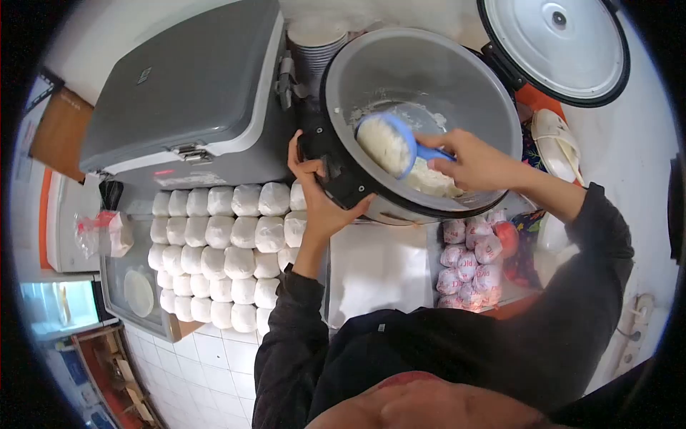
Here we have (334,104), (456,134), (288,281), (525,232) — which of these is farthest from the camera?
(525,232)

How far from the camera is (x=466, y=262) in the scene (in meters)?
0.503

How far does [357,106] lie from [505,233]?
515 millimetres

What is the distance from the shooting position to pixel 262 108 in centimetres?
26.6

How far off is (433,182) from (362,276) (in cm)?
29.6

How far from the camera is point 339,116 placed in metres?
0.286

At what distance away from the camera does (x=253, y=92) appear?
0.761 ft

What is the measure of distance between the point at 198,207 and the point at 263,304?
304mm

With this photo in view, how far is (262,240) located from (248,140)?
0.277 meters

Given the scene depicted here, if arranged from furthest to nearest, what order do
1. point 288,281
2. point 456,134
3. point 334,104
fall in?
point 288,281 > point 334,104 > point 456,134

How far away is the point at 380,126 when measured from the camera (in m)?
0.259

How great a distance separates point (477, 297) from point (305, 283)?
1.472ft

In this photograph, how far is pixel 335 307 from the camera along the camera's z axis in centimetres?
53.8

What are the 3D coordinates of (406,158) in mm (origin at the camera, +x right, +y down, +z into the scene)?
(73, -64, 269)

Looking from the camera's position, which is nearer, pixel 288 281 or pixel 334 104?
pixel 334 104

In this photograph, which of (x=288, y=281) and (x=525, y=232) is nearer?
(x=288, y=281)

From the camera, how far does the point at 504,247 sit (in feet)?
1.596

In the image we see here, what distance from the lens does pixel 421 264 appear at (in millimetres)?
547

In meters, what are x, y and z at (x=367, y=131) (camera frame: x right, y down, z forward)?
(0.025, -0.101, 0.276)

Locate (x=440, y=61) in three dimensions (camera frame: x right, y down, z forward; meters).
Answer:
(0.206, -0.331, 0.381)

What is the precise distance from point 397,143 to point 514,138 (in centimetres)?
26.0

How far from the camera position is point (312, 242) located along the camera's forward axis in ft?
1.097

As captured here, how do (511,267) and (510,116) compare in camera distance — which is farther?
(511,267)
